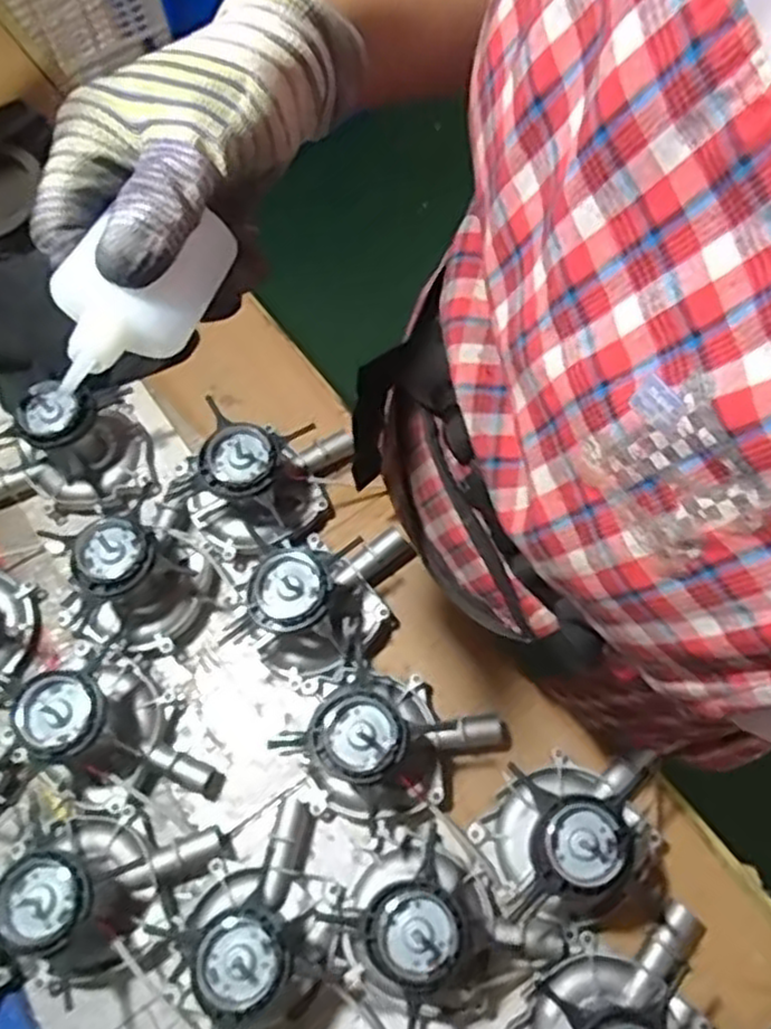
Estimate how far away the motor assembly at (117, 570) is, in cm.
63.5
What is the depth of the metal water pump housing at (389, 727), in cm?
58.0
